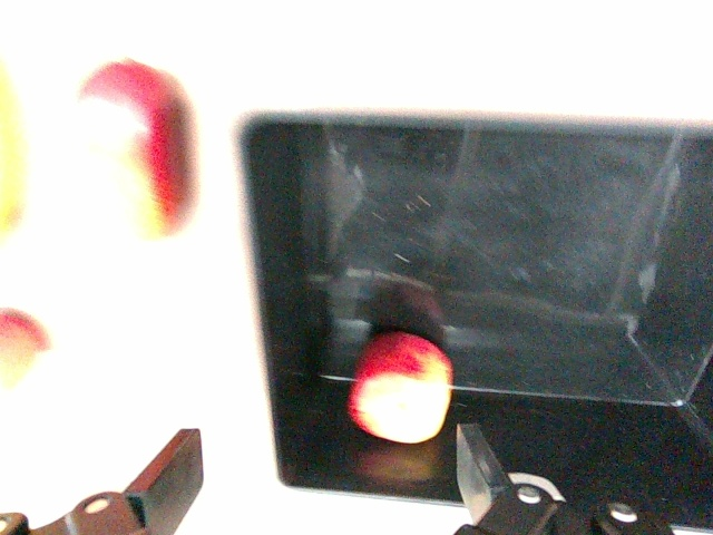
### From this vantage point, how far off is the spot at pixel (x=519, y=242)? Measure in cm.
29.0

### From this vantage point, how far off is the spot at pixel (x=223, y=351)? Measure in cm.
36.3

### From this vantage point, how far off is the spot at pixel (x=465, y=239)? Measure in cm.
29.3

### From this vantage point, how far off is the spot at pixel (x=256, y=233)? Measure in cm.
21.0

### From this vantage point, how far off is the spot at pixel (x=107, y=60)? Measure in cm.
26.0

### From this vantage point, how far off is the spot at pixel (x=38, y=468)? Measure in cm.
47.2

